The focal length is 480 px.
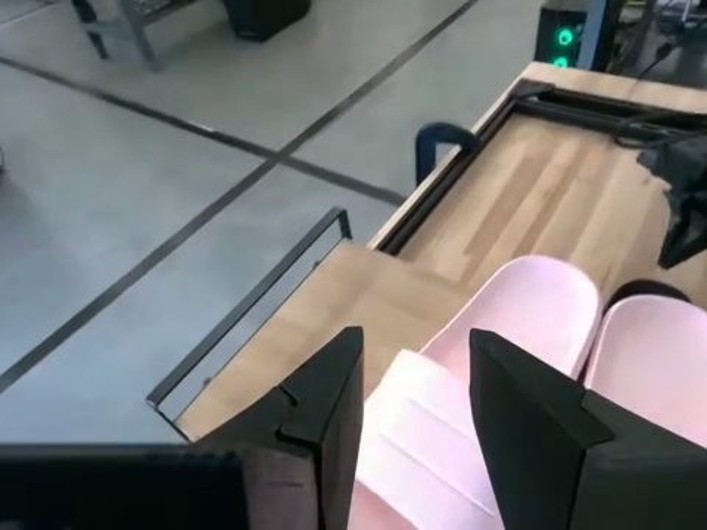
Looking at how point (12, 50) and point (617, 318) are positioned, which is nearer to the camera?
point (617, 318)

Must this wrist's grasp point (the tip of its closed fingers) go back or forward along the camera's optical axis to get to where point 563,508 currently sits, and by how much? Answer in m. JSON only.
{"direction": "back", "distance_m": 0.047}

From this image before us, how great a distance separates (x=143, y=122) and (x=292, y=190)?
47.25 inches

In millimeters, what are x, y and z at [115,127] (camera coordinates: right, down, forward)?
(-1358, -789, 2804)

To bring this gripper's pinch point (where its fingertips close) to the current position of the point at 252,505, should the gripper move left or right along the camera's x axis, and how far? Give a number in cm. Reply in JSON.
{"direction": "left", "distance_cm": 2.4}

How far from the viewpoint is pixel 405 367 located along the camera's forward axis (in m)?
0.271

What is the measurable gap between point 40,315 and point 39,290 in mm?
149

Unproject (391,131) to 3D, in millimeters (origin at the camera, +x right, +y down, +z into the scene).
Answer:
(193, -670, 2397)

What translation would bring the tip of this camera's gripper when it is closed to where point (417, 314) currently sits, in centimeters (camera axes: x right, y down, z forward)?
(3.3, 1.7, 25.1)

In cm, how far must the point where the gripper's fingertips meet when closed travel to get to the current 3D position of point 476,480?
14.8

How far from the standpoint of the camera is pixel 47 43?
381.8cm

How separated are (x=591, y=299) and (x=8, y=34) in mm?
5111

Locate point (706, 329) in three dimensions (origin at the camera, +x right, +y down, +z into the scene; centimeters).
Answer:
(21.7, 3.9, 27.8)

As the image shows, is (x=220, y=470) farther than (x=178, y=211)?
No

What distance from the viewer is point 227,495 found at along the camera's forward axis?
0.114ft

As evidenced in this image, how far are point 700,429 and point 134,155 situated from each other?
276.0 centimetres

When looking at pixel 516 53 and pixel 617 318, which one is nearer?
pixel 617 318

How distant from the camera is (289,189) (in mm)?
2199

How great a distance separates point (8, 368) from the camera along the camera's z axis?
67.21 inches

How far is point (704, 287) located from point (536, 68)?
545 mm

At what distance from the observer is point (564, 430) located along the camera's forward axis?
0.200 feet

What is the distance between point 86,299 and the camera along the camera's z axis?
1.889 meters

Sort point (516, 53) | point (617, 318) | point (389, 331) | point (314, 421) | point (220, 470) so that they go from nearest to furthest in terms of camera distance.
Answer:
point (220, 470), point (314, 421), point (617, 318), point (389, 331), point (516, 53)

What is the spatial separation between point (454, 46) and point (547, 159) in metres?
2.577

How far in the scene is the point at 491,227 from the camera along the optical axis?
61.8cm

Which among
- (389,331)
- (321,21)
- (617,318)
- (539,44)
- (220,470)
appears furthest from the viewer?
(321,21)

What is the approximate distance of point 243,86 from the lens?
9.611 feet
